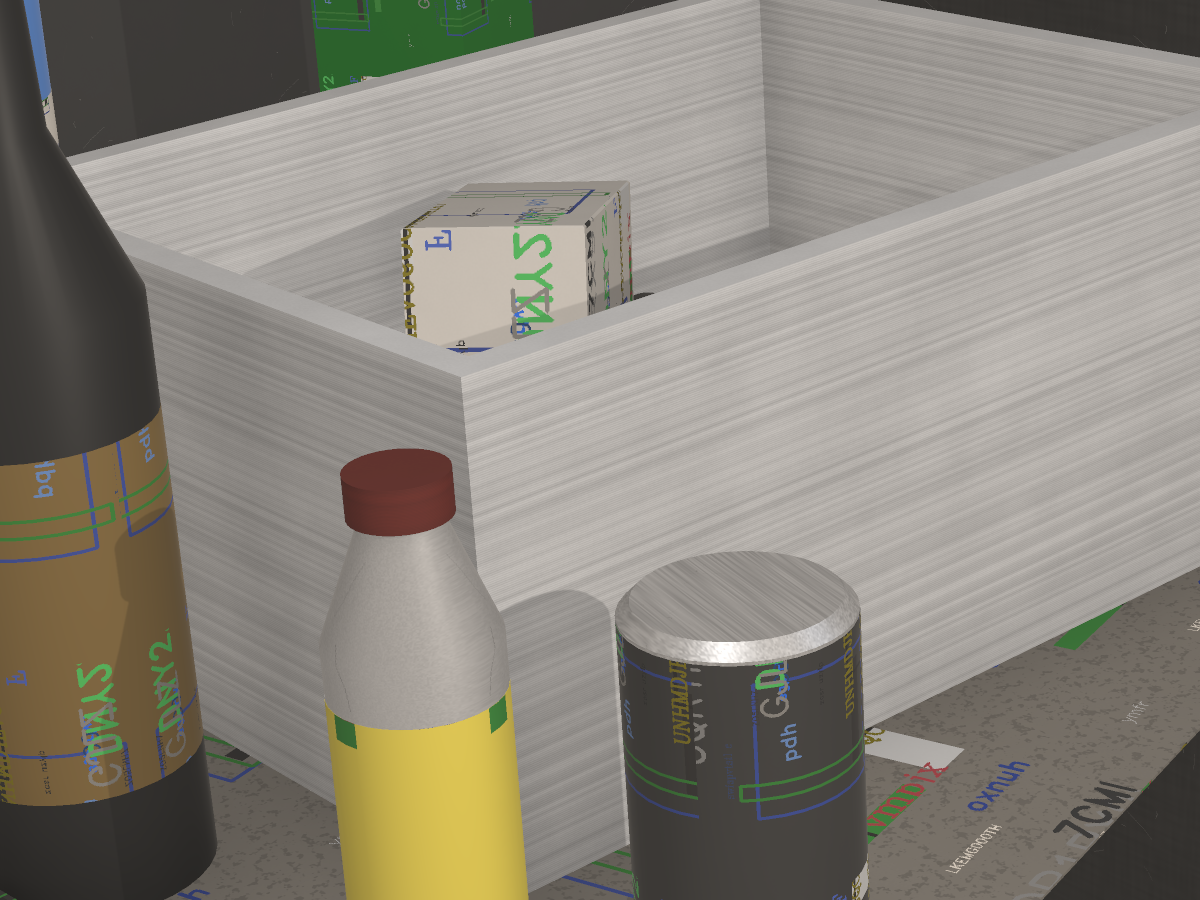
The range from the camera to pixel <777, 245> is 50 inches.
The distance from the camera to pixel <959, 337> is 36 inches.
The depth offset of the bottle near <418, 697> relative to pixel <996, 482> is -8 inches.
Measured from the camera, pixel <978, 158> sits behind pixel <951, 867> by 12 inches.
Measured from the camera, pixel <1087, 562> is 39 inches away.
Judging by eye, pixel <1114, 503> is 39 inches from the camera.
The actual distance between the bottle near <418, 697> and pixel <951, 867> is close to 8 inches.
